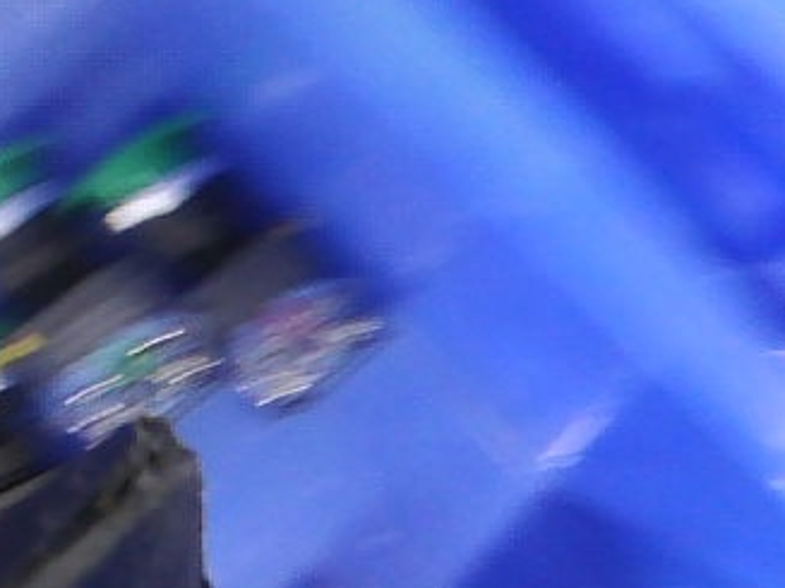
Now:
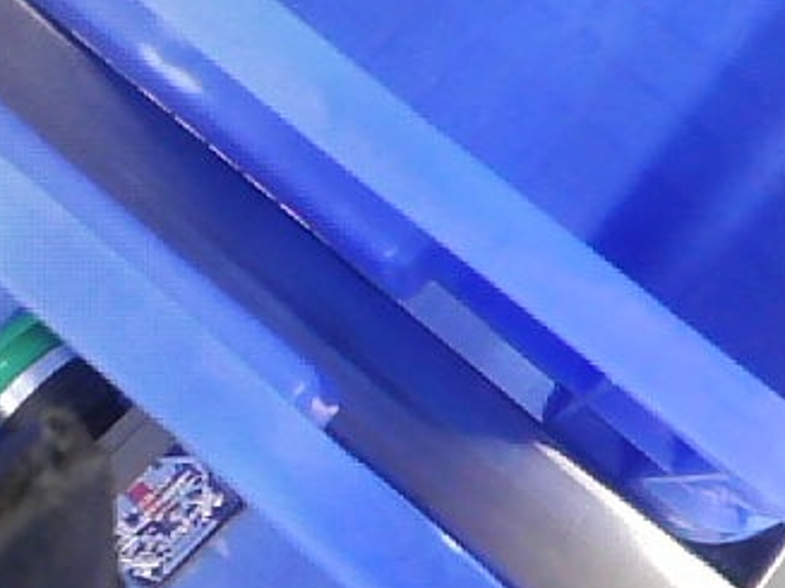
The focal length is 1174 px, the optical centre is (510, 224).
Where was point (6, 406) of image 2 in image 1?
[164, 207]
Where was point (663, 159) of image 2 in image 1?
out of view
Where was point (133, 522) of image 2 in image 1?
[290, 340]
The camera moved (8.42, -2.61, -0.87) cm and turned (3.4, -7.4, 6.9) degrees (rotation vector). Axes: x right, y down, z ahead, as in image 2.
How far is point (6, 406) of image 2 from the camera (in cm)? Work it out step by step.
Same point in image 1: (164, 207)
Lens distortion: small
Corrected for the turn = (164, 207) rotated by (-3.4, 7.4, -6.9) degrees = (327, 308)
Shift in x = 327 − 6 = 321 px
Pixels from centre = 327 − 510 = -183 px
Depth = (focal length × move right − pixels from centre × move ahead) ÷ shift = (1174 × 8.42 − (-183) × (-0.87)) ÷ 321 = (9885.08 − 159.21) ÷ 321 = 9725.87 ÷ 321 = 30.3 cm
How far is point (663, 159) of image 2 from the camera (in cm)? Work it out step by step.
Same point in image 1: out of view, so can't triangulate
Depth by eye ≈ 37.0 cm
